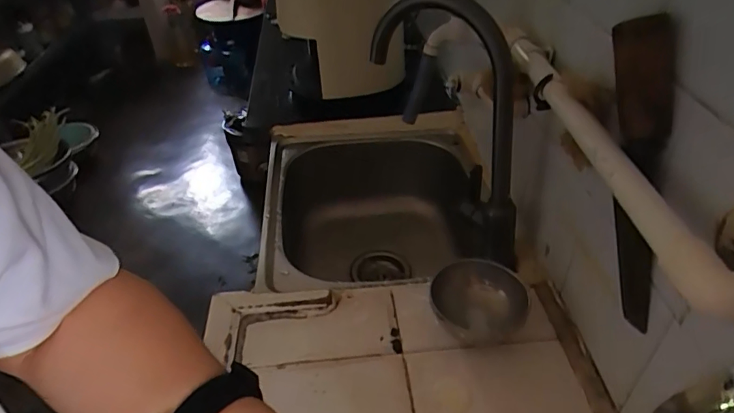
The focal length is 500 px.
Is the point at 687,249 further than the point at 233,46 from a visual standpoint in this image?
No

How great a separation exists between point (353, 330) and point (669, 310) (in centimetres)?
32.7

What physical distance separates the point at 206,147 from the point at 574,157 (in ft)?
6.65

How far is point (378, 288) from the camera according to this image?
0.65 metres

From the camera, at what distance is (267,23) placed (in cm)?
131.8

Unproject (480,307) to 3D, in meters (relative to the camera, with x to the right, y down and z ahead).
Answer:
(0.138, 0.123, 0.605)

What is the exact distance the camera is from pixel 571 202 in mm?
601

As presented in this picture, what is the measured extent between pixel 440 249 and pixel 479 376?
1.245ft

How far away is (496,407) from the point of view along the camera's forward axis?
0.53 m

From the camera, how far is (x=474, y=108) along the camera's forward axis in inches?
38.16

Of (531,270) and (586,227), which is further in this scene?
(531,270)

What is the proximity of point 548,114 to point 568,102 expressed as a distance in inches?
6.20

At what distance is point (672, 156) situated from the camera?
388 millimetres

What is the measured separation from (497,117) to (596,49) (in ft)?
0.49

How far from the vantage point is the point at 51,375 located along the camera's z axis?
0.960 ft

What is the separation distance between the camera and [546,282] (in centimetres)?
63.0

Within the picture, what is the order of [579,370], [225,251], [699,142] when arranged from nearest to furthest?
[699,142] → [579,370] → [225,251]

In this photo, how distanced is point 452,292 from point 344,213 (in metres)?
0.44

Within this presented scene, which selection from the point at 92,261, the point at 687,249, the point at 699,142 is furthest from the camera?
the point at 699,142

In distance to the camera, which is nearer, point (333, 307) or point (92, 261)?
point (92, 261)

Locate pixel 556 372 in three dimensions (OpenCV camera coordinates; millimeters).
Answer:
(209, 183, 548)

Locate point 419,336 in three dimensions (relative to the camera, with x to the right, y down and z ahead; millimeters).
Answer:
(63, 154, 590)

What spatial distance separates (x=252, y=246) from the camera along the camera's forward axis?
71.61 inches
